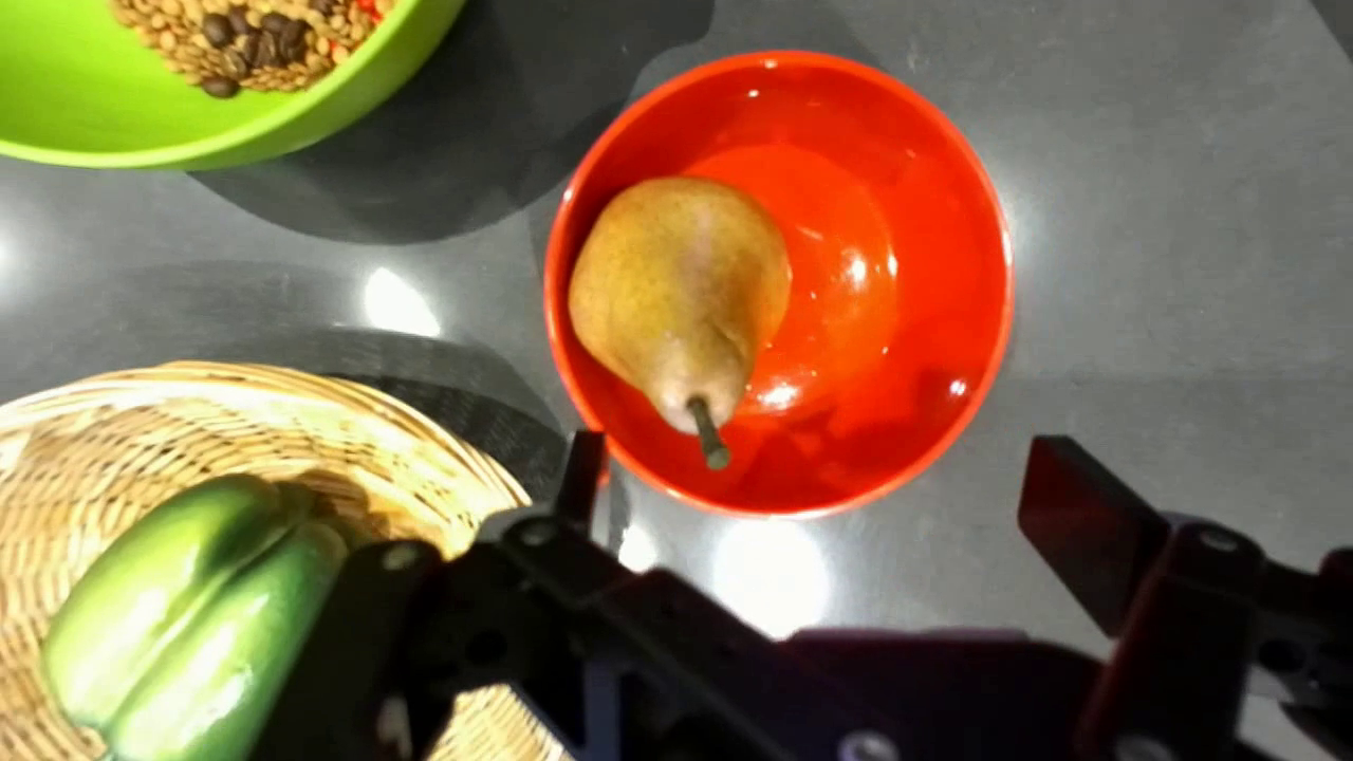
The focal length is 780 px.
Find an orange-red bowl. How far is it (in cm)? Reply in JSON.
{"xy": [909, 243], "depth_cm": 26.8}
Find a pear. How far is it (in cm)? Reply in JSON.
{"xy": [683, 284], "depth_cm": 19.2}
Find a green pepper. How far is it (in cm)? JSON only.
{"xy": [202, 612], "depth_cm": 21.9}
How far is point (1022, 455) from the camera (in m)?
0.303
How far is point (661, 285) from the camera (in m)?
0.193
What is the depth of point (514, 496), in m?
0.238
